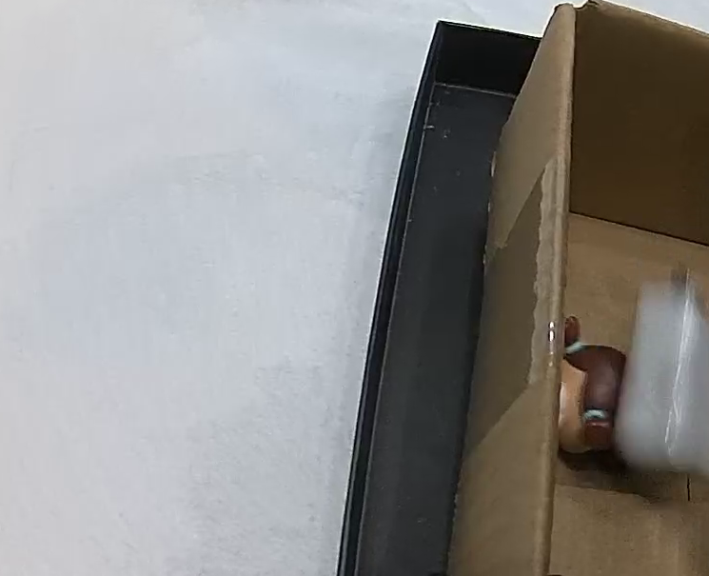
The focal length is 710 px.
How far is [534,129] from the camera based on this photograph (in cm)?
18.7

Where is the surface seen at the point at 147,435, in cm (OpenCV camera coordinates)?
(-7.0, 4.6, 22.4)

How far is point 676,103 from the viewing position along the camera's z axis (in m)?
0.215

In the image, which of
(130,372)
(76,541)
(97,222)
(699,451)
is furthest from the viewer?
(97,222)

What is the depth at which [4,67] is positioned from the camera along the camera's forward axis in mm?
324

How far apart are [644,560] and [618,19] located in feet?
0.546

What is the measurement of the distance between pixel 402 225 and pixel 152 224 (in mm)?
97

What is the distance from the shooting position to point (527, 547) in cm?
11.8

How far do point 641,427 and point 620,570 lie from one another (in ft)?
0.149

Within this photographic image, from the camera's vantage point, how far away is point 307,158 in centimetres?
28.9

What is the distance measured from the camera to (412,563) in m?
0.202

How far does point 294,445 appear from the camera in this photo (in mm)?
224

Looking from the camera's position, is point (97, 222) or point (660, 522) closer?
point (660, 522)

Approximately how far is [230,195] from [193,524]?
128 millimetres

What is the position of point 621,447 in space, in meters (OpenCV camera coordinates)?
(0.076, 0.045, 0.189)

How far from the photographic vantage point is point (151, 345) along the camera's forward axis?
242 millimetres

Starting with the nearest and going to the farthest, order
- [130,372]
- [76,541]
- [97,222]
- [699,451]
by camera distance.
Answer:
1. [699,451]
2. [76,541]
3. [130,372]
4. [97,222]

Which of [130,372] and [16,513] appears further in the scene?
[130,372]

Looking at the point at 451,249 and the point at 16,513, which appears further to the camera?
the point at 451,249

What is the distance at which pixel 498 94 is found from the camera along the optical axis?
311 mm

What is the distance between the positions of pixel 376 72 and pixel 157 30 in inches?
4.55

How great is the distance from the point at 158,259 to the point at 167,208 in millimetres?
24

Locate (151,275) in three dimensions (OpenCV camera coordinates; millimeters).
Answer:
(-76, -7, 258)
